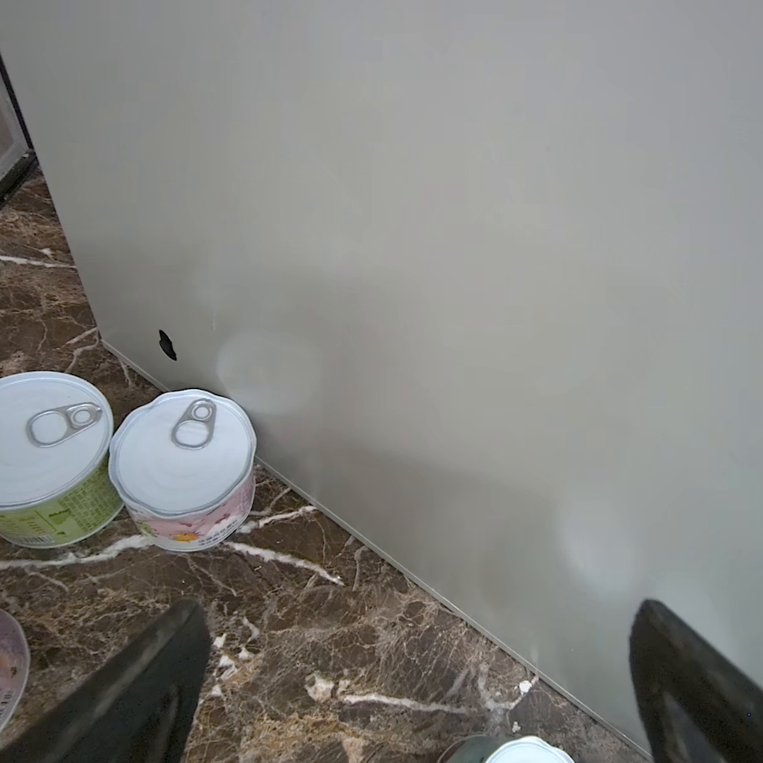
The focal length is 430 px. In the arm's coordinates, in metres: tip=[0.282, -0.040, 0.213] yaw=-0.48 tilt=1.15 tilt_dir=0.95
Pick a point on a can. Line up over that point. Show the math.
Can: at (18, 443)
Where the gripper would land: (304, 700)
Error right in the picture ≈ -0.169 m
Error up in the picture ≈ 0.097 m
Picture right, in the arm's axes = (cos(yaw), sin(yaw)) = (cos(-0.48), sin(-0.48)) = (0.887, -0.462)
Picture up, in the arm's axes = (-sin(yaw), cos(yaw)) = (0.462, 0.887)
Move = error right × picture right + error up × picture up = -0.169 × (0.887, -0.462) + 0.097 × (0.462, 0.887) = (-0.105, 0.164) m
New position = tip + move = (0.282, -0.040) + (-0.105, 0.164) = (0.177, 0.124) m
Distance to move = √((-0.105)² + 0.164²) = 0.195 m
Already lined up (within 0.02 m)? 0.195 ≥ 0.02, so no
